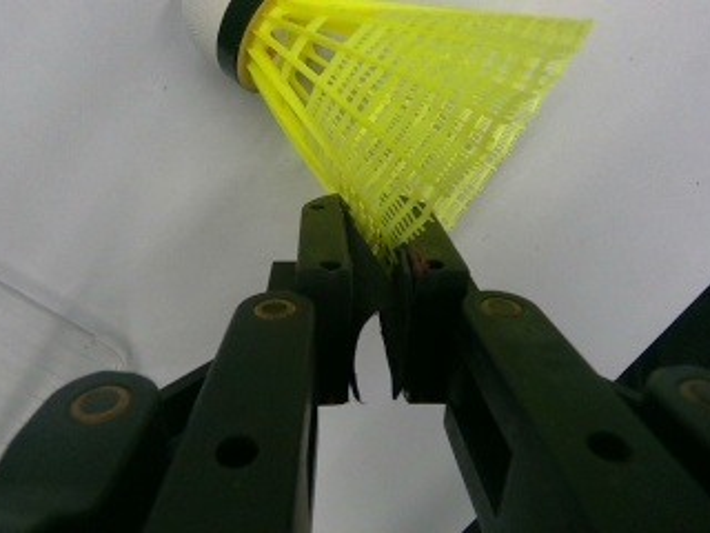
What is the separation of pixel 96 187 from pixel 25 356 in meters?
0.058

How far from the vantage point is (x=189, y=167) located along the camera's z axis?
0.425ft

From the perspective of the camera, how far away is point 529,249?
14.7 centimetres

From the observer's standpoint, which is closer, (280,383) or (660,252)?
(280,383)

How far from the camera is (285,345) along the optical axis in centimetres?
6.8

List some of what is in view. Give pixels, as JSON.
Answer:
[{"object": "yellow mesh", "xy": [400, 223]}]

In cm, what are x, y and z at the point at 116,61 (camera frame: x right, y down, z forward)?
(-6.1, -5.3, 12.0)

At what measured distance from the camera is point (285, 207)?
0.445 ft

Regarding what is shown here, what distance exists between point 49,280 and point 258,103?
79 millimetres

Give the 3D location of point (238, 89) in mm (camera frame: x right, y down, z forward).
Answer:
(-31, -46, 125)

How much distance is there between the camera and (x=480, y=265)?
147 mm

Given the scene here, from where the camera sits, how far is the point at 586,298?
0.154 m

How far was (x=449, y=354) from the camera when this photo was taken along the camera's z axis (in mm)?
87

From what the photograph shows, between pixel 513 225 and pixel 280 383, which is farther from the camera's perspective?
pixel 513 225

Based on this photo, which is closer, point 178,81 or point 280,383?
point 280,383

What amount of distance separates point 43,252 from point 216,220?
50 mm

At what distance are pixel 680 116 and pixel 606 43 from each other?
0.031 metres

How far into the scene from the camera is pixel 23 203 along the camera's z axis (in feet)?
0.418
